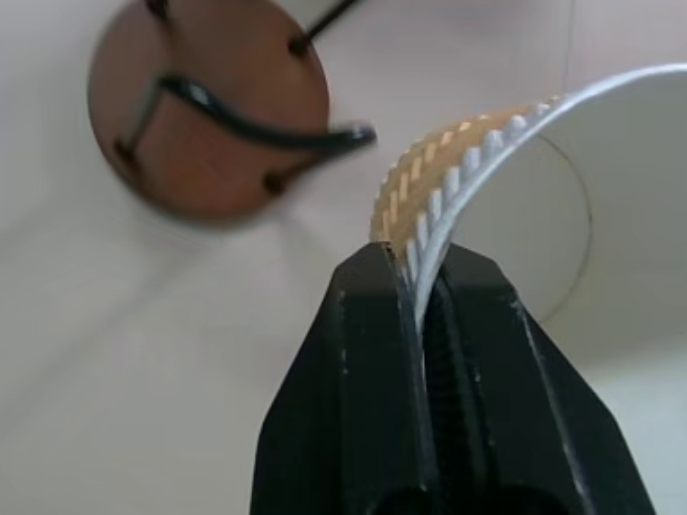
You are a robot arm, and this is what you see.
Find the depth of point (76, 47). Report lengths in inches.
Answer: 11.2 in or so.
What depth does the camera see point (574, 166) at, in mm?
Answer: It's 136 mm away.
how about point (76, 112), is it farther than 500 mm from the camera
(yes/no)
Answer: No.
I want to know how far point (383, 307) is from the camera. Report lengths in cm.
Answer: It's about 7.3 cm away.
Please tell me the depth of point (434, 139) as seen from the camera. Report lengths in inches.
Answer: Its depth is about 4.1 in.
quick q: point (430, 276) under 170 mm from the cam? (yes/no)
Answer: Yes.
